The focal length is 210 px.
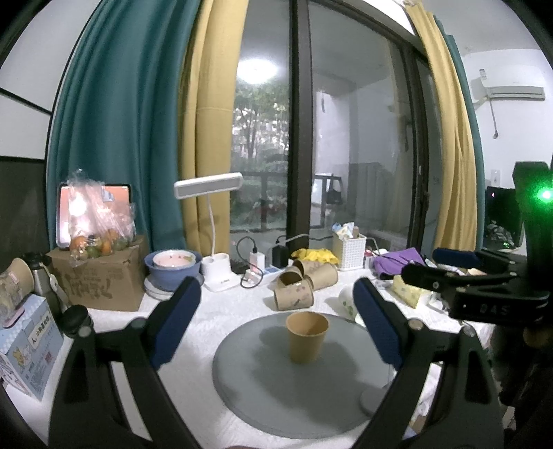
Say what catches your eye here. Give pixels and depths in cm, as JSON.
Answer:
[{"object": "round grey mat", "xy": [262, 390], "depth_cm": 24.1}, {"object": "plain brown paper cup", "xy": [306, 336], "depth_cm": 27.6}]

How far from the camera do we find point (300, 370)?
285 mm

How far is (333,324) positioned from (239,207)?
0.52 m

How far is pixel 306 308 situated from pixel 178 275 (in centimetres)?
32.6

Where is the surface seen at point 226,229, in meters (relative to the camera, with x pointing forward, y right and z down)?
(0.625, -0.146, 0.018)

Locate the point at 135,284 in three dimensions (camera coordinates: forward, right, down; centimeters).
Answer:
(40.4, -32.7, 14.4)

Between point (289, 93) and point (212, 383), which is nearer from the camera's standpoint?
point (212, 383)

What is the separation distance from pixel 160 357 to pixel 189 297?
0.125 ft

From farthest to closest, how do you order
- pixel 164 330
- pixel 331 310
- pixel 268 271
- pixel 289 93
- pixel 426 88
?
1. pixel 426 88
2. pixel 289 93
3. pixel 268 271
4. pixel 331 310
5. pixel 164 330

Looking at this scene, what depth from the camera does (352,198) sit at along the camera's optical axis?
0.94 meters

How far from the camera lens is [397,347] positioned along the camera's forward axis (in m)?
0.06

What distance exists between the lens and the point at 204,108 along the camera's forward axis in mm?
485

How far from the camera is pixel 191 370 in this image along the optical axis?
10.44 inches

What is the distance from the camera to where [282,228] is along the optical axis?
0.85 meters

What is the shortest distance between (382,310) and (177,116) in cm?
58.5

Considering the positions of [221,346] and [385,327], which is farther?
[221,346]

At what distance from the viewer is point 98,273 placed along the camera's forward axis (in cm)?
33.7

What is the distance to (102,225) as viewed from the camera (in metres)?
0.41
